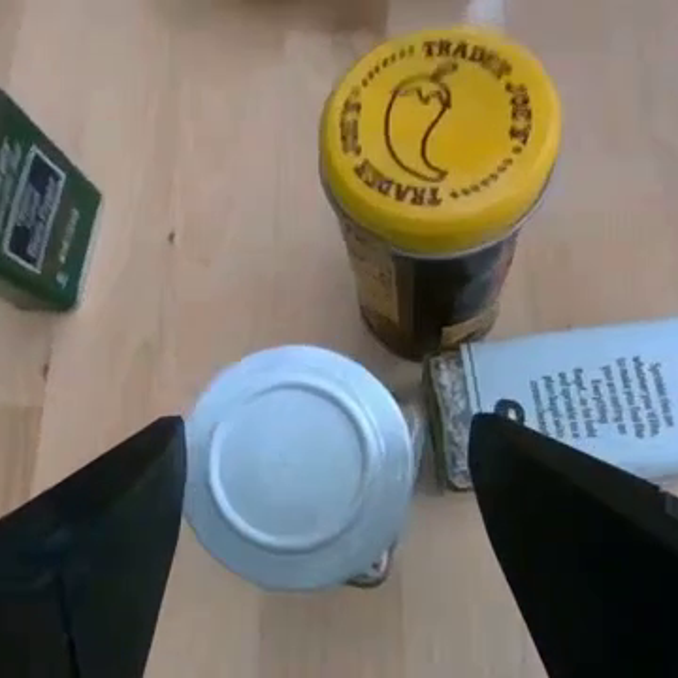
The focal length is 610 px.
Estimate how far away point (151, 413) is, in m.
0.243
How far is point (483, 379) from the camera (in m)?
0.173
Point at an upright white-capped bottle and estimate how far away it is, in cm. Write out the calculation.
Location: (304, 462)
Edge pixels: (298, 590), (303, 346)
Span in pixels = √((303 − 298)² + (590 − 346)²) = 244 px
Actual span ≈ 4.7 cm
Distance = focal length × actual span ÷ span in pixels = 610 × 4.7 ÷ 244 = 11.8 cm
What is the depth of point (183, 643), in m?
0.213
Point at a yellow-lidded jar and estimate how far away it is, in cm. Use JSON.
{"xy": [439, 179], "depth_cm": 12.1}
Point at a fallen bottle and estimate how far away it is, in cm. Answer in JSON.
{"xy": [639, 398], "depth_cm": 16.1}
